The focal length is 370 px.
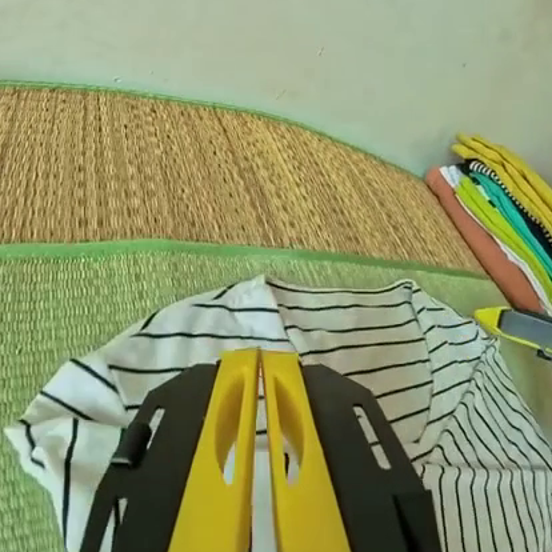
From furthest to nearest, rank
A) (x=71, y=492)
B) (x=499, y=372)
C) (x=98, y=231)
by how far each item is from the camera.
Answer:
(x=499, y=372) > (x=98, y=231) > (x=71, y=492)

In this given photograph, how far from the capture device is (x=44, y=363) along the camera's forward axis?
19.7cm

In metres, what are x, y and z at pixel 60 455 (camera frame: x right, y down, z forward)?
(-0.118, 0.091, 0.165)

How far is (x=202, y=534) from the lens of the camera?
2.30 inches

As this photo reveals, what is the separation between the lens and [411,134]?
2.514 ft

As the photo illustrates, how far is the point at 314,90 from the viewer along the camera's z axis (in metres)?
0.609

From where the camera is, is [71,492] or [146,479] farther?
[71,492]

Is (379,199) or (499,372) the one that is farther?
(379,199)

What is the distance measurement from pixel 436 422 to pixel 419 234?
0.360 m

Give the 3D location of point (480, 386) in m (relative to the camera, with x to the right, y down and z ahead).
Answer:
(0.257, 0.124, 0.412)

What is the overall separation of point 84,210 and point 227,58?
354 mm

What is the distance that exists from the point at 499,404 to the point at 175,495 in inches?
18.89

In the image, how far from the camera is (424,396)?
353 millimetres

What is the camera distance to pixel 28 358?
194 millimetres

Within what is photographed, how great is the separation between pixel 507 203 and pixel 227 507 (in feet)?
2.629

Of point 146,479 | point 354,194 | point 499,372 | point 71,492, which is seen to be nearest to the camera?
point 146,479

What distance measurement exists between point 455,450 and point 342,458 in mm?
315

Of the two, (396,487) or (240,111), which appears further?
(240,111)

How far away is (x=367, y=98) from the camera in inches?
25.92

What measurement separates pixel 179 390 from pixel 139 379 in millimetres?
140

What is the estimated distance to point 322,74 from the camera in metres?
0.589

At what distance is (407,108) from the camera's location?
27.87 inches

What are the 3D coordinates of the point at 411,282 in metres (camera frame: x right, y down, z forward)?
(0.169, 0.002, 0.458)
